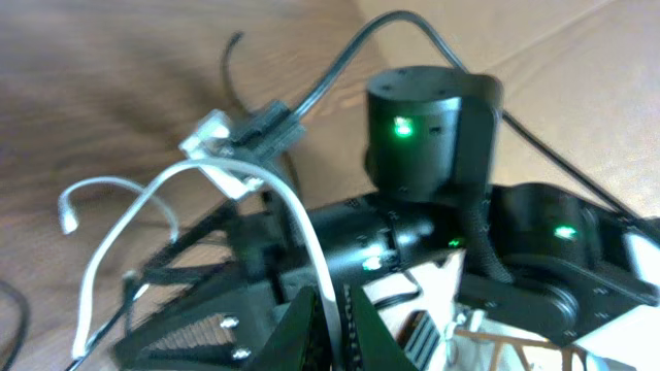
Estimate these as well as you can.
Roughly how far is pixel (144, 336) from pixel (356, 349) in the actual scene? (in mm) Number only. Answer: 139
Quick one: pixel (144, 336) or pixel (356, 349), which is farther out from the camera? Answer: pixel (144, 336)
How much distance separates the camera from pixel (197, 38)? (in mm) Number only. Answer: 454
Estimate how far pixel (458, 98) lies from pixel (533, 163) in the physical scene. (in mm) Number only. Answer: 659
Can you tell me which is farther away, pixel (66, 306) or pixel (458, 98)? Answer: pixel (66, 306)
